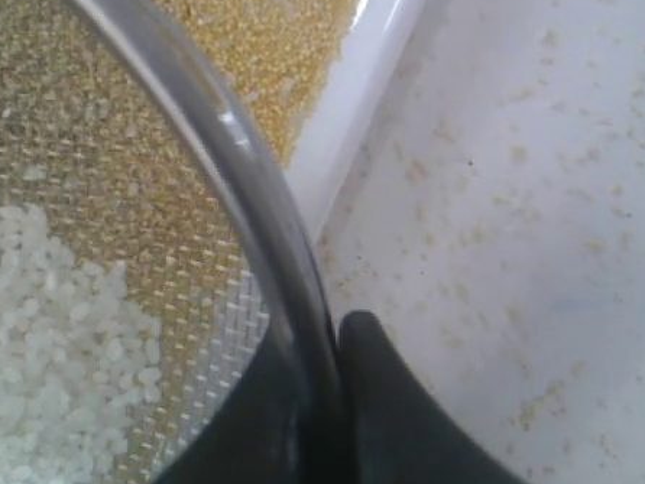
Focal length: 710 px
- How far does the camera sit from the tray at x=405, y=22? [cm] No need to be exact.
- 19 centimetres.
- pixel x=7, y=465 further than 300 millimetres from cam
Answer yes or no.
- No.
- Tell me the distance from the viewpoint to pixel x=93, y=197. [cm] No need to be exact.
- 15 centimetres.
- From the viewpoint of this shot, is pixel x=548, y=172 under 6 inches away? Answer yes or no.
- No.
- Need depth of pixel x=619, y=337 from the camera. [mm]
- 226 millimetres.
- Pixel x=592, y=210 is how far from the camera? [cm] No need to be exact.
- 21 centimetres.
